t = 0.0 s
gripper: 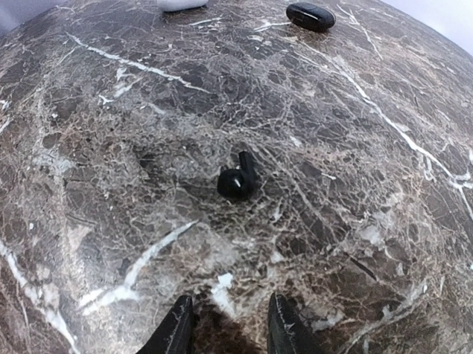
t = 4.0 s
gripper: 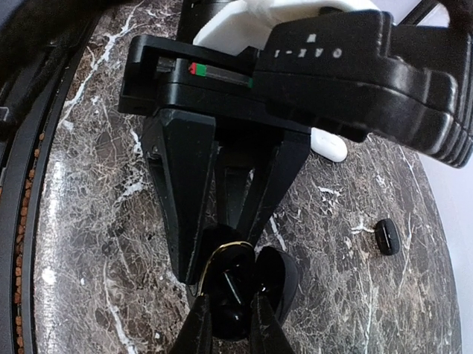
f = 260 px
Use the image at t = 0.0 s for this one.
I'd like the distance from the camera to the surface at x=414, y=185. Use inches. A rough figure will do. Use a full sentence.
The distance from the camera to the surface at x=414, y=185 is 5 in.

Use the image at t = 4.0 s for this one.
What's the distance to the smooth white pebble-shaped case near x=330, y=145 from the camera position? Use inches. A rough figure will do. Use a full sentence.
The smooth white pebble-shaped case near x=330, y=145 has a depth from the camera of 13 in.

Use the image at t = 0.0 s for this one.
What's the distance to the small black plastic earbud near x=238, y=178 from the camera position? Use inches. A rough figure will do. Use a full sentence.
The estimated depth of the small black plastic earbud near x=238, y=178 from the camera is 5 in.

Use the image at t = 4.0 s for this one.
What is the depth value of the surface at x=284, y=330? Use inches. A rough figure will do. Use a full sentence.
The camera sees the surface at x=284, y=330 at a depth of 8 in.

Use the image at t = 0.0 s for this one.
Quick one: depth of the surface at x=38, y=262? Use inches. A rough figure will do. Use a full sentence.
The surface at x=38, y=262 lies at roughly 4 in from the camera.

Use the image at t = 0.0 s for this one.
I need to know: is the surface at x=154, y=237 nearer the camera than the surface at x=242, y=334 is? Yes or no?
No.

